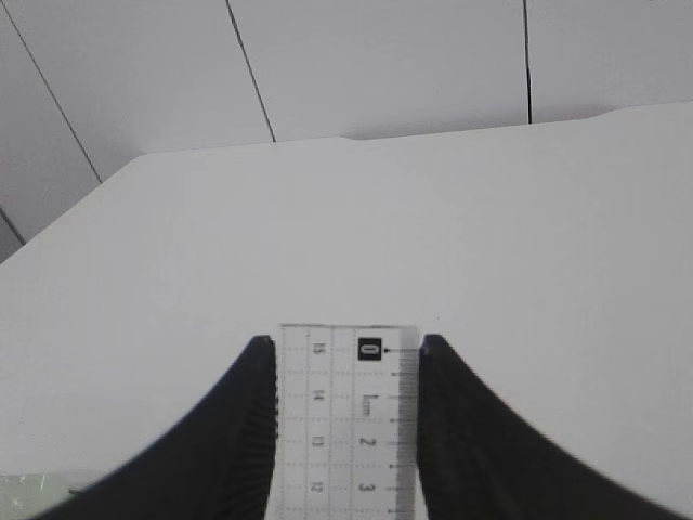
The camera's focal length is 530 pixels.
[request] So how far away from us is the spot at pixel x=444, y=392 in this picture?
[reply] Approximately 9.1 centimetres.
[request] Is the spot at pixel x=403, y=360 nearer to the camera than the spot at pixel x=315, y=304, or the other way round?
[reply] The spot at pixel x=403, y=360, by the look of it.
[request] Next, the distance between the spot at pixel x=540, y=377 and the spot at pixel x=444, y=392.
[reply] Roughly 32.6 centimetres.
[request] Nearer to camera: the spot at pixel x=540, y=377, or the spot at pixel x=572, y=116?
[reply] The spot at pixel x=540, y=377, it seems.
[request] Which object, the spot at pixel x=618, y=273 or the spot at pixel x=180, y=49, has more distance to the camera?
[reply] I think the spot at pixel x=180, y=49.
